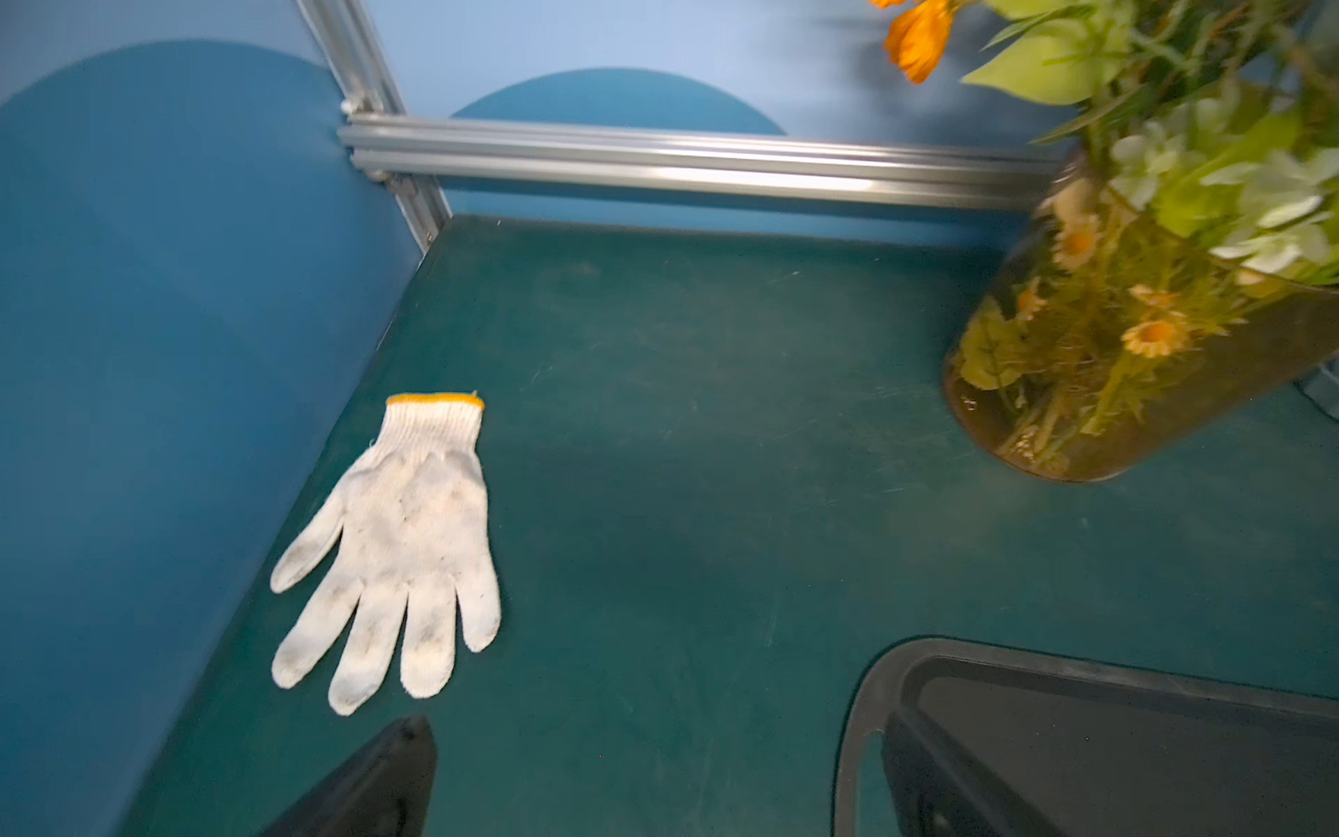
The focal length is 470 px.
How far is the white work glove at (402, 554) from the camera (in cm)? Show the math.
True size: about 14.0 cm
Opposite edges: (281, 556), (489, 553)
Size in pixels = sqrt((489 - 281)^2 + (556 - 553)^2) = 208 px
Depth = focal length * true size / size in pixels = 470 * 14.0 / 208 = 31.6 cm
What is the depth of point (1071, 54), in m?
0.216
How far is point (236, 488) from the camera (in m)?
0.315
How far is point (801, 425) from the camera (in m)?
0.350
